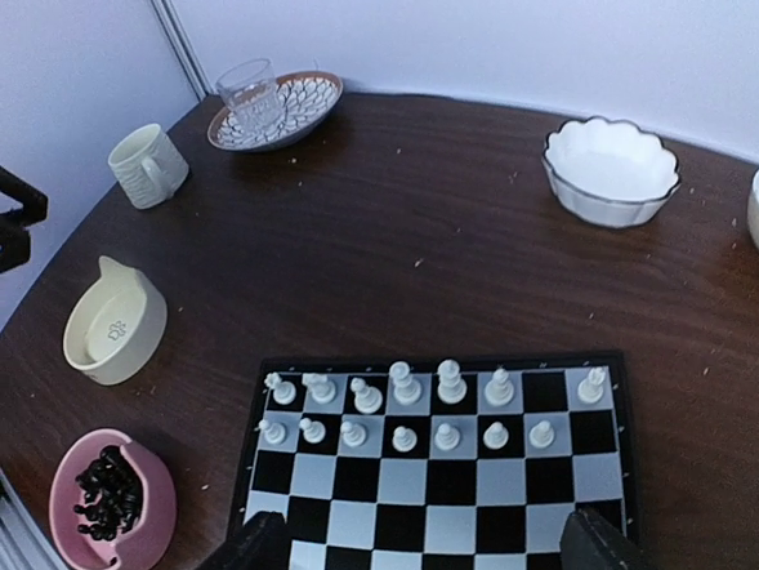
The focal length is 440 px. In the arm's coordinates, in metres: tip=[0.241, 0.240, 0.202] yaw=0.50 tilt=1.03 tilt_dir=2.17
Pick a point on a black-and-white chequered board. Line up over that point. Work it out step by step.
Black-and-white chequered board: at (428, 534)
Spot straight below the gripper: (472, 558)
Gap right in the image ≈ -0.028 m
Gap up in the image ≈ 0.018 m
Image right, in the arm's axes = (cos(yaw), sin(yaw)) = (cos(0.50), sin(0.50)) = (0.878, 0.479)
Image up, in the arm's axes = (-sin(yaw), cos(yaw)) = (-0.479, 0.878)
Move = gap right × image right + gap up × image up = -0.028 × (0.878, 0.479) + 0.018 × (-0.479, 0.878) = (-0.033, 0.002) m
Goal = tip + move = (0.241, 0.240) + (-0.033, 0.002) = (0.208, 0.242) m
Distance to move = √((-0.033)² + 0.002²) = 0.033 m
Already lined up (within 0.02 m)? 0.033 ≥ 0.02, so no
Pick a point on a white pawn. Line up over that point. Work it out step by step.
White pawn: at (590, 387)
Spot straight below the gripper: (472, 558)
Gap right in the image ≈ 0.085 m
Gap up in the image ≈ 0.102 m
Image right, in the arm's axes = (cos(yaw), sin(yaw)) = (cos(0.50), sin(0.50)) = (0.878, 0.479)
Image up, in the arm's axes = (-sin(yaw), cos(yaw)) = (-0.479, 0.878)
Move = gap right × image right + gap up × image up = 0.085 × (0.878, 0.479) + 0.102 × (-0.479, 0.878) = (0.026, 0.130) m
Goal = tip + move = (0.241, 0.240) + (0.026, 0.130) = (0.267, 0.370) m
Distance to move = √(0.026² + 0.130²) = 0.133 m
Already lined up (within 0.02 m)? 0.133 ≥ 0.02, so no
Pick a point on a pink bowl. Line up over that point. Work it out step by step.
Pink bowl: at (138, 548)
Spot straight below the gripper: (472, 558)
Gap right in the image ≈ -0.240 m
Gap up in the image ≈ -0.015 m (as if seen from straight overhead; perspective puts the point's pixel above the landing spot)
Image right, in the arm's axes = (cos(yaw), sin(yaw)) = (cos(0.50), sin(0.50)) = (0.878, 0.479)
Image up, in the arm's axes = (-sin(yaw), cos(yaw)) = (-0.479, 0.878)
Move = gap right × image right + gap up × image up = -0.240 × (0.878, 0.479) + (-0.015) × (-0.479, 0.878) = (-0.204, -0.128) m
Goal = tip + move = (0.241, 0.240) + (-0.204, -0.128) = (0.037, 0.112) m
Distance to move = √((-0.204)² + (-0.128)²) = 0.241 m
Already lined up (within 0.02 m)? 0.241 ≥ 0.02, so no
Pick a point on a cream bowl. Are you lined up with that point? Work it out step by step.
Cream bowl: at (611, 173)
Spot straight below the gripper: (472, 558)
Gap right in the image ≈ 0.173 m
Gap up in the image ≈ 0.342 m
Image right, in the arm's axes = (cos(yaw), sin(yaw)) = (cos(0.50), sin(0.50)) = (0.878, 0.479)
Image up, in the arm's axes = (-sin(yaw), cos(yaw)) = (-0.479, 0.878)
Move = gap right × image right + gap up × image up = 0.173 × (0.878, 0.479) + 0.342 × (-0.479, 0.878) = (-0.012, 0.383) m
Goal = tip + move = (0.241, 0.240) + (-0.012, 0.383) = (0.229, 0.623) m
Distance to move = √((-0.012)² + 0.383²) = 0.383 m
Lined up (within 0.02 m)? 0.383 ≥ 0.02, so no
